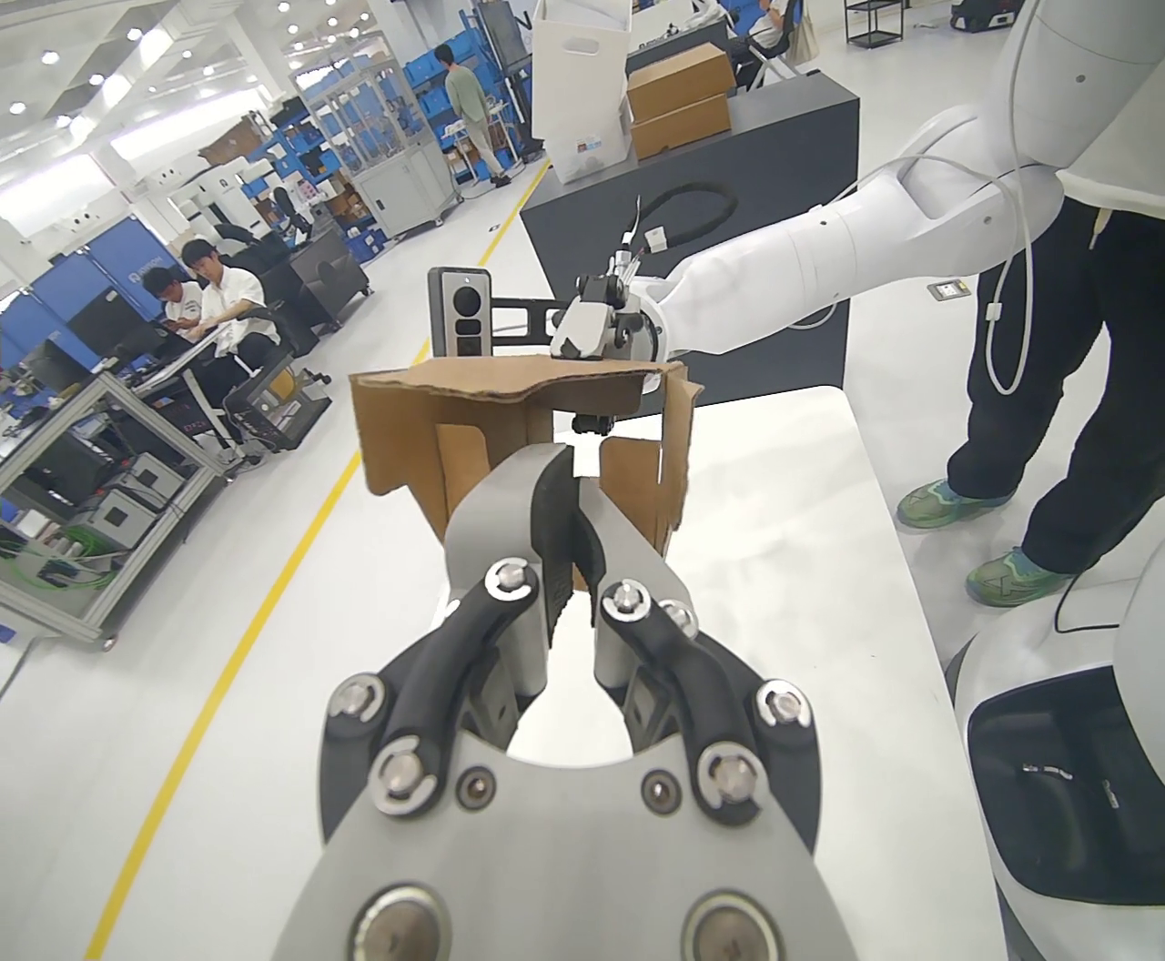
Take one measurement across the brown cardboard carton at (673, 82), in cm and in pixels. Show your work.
Actual span ≈ 21.3 cm
Endpoints: (628, 99), (730, 63)
Span in the image = √((730 - 628)² + (99 - 63)²) = 108 px
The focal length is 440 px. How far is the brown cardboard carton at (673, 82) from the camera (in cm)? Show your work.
Depth = focal length · actual span / span in the image = 440 · 21.3 / 108 = 86.8 cm
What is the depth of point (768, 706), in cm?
7.1
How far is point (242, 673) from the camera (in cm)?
164.0
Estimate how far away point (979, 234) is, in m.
0.305
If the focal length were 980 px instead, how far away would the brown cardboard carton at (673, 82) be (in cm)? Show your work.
Depth = focal length · actual span / span in the image = 980 · 21.3 / 108 = 193.3 cm
